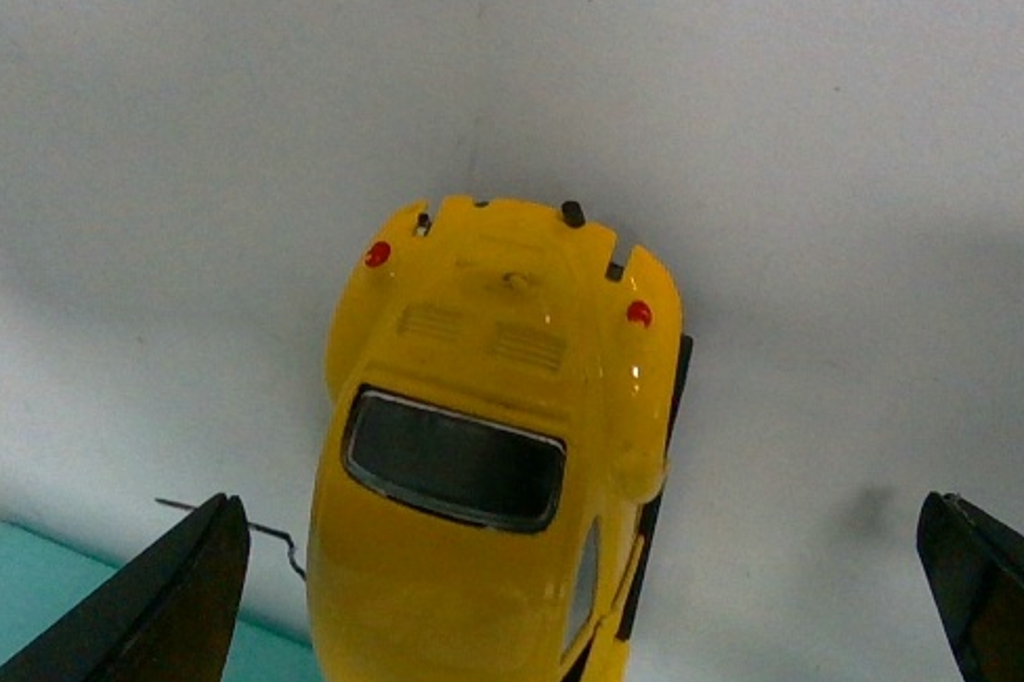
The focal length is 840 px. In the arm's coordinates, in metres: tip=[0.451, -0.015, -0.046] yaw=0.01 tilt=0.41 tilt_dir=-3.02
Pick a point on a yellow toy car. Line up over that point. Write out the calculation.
Yellow toy car: at (506, 364)
Spot straight below the gripper: (567, 501)
Offset right in the picture ≈ -0.008 m
Offset up in the picture ≈ 0.021 m
Picture right, in the arm's axes = (cos(yaw), sin(yaw)) = (cos(0.01), sin(0.01)) = (1.000, 0.010)
Picture up, in the arm's axes = (-sin(yaw), cos(yaw)) = (-0.010, 1.000)
Move = offset right × picture right + offset up × picture up = -0.008 × (1.000, 0.010) + 0.021 × (-0.010, 1.000) = (-0.008, 0.021) m
Goal = tip + move = (0.451, -0.015) + (-0.008, 0.021) = (0.443, 0.006) m
Length of the move = √((-0.008)² + 0.021²) = 0.022 m
Lined up before moving (within 0.02 m)? 0.022 ≥ 0.02, so no
